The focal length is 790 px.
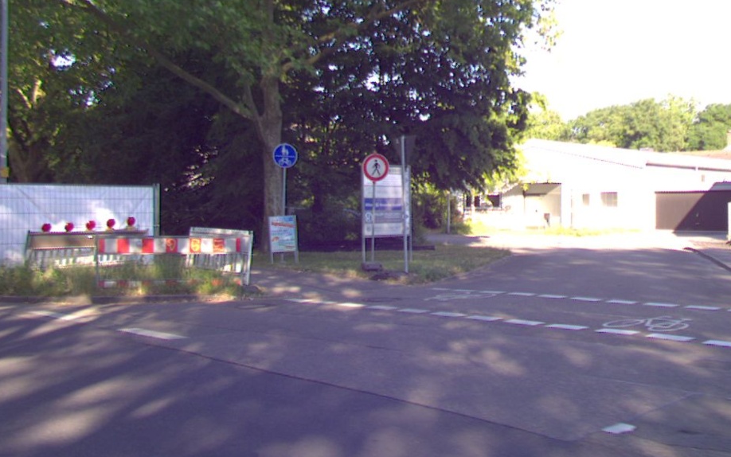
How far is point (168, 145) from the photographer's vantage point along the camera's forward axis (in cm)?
3132

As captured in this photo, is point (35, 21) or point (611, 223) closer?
point (35, 21)

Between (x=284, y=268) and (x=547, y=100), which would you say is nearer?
(x=284, y=268)

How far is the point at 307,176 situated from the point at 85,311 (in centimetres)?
1346

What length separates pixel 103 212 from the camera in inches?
724

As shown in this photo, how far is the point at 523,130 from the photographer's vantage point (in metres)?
26.8

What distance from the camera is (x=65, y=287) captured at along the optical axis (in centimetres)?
1511

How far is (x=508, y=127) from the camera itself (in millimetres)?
26014

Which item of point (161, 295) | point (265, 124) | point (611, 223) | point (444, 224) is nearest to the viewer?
point (161, 295)

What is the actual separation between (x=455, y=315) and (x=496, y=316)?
0.54 meters

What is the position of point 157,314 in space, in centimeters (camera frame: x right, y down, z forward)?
(-292, 119, 1201)

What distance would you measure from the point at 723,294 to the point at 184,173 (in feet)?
77.1

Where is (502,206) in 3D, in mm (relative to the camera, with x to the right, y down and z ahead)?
(8291, -1270, 47450)

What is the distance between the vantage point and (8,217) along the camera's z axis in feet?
56.4

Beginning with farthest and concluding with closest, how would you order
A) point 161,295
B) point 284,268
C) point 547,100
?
point 547,100, point 284,268, point 161,295

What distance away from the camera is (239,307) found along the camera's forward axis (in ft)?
42.2

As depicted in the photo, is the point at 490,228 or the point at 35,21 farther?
the point at 490,228

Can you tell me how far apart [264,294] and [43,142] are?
93.5 ft

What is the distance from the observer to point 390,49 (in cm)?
2434

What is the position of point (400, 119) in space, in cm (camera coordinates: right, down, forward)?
(118, -353, 2632)

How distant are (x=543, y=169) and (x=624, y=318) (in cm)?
3428

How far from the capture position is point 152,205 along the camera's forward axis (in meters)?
19.1

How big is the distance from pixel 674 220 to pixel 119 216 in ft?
97.6
